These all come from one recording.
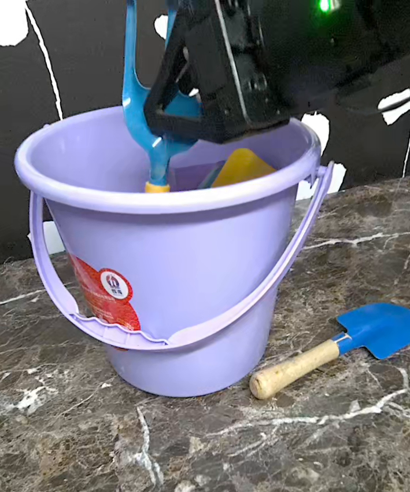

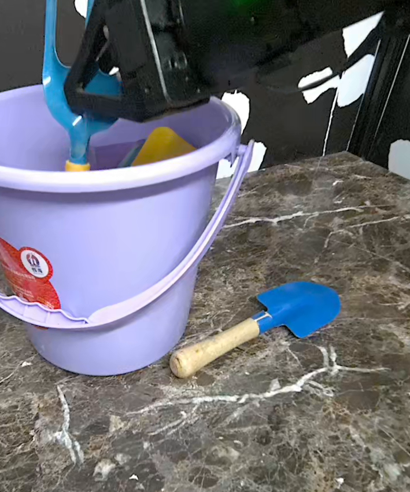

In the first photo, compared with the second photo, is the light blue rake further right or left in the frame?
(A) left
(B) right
B

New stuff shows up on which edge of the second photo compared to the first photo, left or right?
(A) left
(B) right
B

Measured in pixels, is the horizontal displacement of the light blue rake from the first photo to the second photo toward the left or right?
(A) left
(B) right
A

